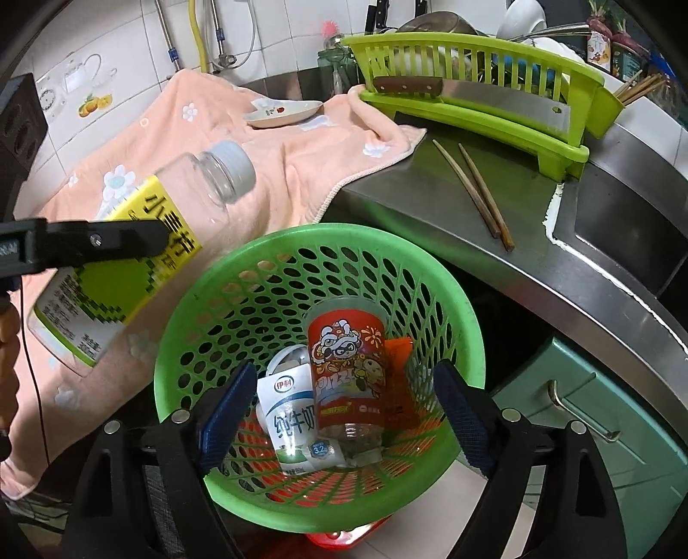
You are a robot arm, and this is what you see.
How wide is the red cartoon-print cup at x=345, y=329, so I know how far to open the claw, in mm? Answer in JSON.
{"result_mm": 64}
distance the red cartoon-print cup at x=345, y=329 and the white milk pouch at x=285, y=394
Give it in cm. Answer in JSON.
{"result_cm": 9.1}
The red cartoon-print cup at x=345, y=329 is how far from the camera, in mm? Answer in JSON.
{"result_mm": 234}
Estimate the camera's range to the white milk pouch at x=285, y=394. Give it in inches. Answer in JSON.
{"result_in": 9.6}
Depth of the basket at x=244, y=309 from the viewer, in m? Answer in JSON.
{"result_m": 0.296}
